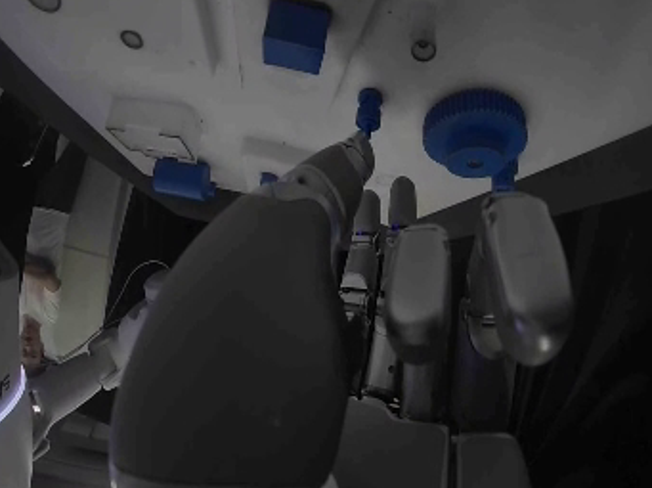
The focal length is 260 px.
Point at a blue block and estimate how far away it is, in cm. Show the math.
Position in the image: (297, 31)
Edges: (288, 68), (302, 1)
Apparent size = √((302 - 288)² + (68 - 1)²) = 68 px
Real size ≈ 2.1 cm
Depth = focal length · real size / apparent size = 260 · 2.1 / 68 = 8.0 cm
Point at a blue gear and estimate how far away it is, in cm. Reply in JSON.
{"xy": [471, 133], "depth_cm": 11.3}
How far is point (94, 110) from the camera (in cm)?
16.7
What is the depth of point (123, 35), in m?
0.089
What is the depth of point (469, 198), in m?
0.221
